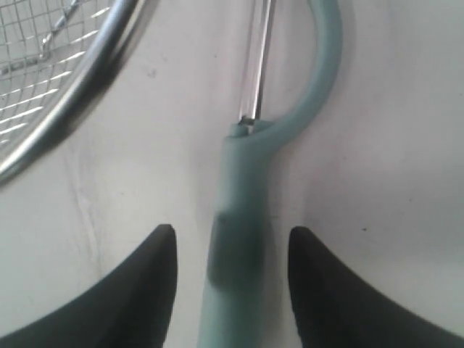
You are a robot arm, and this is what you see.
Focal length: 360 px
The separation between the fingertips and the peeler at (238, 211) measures 1.6 cm.
